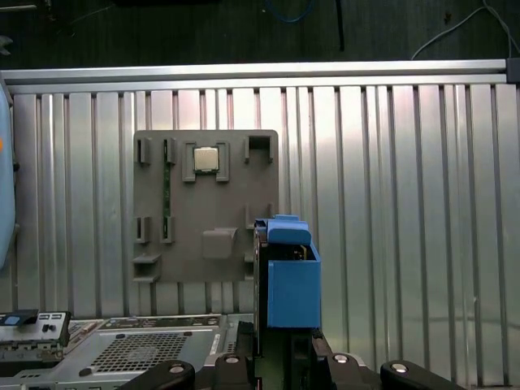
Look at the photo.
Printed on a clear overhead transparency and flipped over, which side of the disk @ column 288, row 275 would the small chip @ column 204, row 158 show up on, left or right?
right

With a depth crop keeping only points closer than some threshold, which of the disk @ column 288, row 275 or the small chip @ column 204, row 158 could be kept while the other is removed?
the disk

